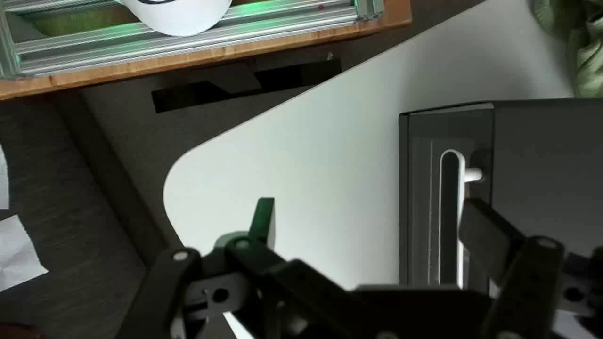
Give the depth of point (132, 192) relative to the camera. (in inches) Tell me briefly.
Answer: Point (132, 192) lies at roughly 46.2 inches from the camera.
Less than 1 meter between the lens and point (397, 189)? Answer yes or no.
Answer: Yes.
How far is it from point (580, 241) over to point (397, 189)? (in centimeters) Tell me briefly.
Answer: Measured in 3D, the distance from point (580, 241) to point (397, 189) is 23.4 centimeters.
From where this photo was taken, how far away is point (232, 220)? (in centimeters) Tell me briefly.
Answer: Point (232, 220) has a depth from the camera of 52.3 centimeters.
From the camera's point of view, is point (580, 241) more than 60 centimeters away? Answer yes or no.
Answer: No.
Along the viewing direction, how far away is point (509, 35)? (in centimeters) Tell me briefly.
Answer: The camera sees point (509, 35) at a depth of 50.5 centimeters.
